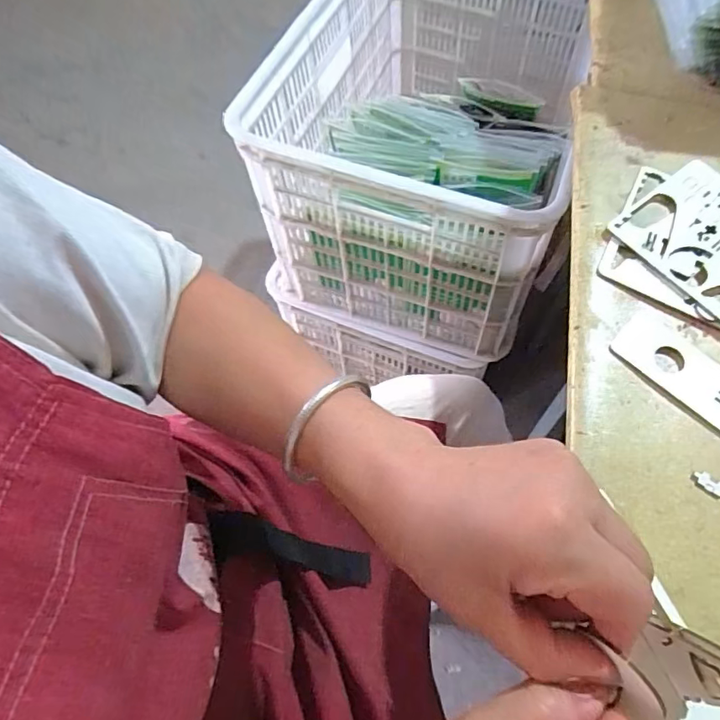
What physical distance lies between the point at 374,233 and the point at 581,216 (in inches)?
12.96

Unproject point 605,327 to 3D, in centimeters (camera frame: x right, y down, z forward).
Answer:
(18.9, -2.3, 38.1)

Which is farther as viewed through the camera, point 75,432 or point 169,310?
point 169,310

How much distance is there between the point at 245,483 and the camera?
472mm

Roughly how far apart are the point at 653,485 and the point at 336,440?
0.224 metres

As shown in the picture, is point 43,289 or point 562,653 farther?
point 43,289

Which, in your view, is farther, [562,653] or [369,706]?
[369,706]

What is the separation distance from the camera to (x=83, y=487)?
0.234 meters

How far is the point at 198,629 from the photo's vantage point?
0.985ft

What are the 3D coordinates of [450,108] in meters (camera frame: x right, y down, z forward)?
(0.170, -0.438, 0.958)

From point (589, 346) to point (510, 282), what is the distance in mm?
324

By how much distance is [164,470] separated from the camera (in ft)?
0.911

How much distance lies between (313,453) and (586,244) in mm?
300

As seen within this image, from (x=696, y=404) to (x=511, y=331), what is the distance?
18.22 inches

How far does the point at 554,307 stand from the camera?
1.065 m

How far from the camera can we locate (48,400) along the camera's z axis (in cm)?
22.2

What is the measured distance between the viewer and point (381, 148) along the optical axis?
822mm

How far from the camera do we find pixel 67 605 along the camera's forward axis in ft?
0.708

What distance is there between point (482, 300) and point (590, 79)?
29.1 centimetres

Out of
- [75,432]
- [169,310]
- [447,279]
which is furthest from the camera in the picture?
[447,279]

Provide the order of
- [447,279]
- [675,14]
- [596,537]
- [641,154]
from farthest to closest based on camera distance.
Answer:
[447,279]
[675,14]
[641,154]
[596,537]

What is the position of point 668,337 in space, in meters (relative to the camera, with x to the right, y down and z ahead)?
(0.240, -0.016, 0.378)

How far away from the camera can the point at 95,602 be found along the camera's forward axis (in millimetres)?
225
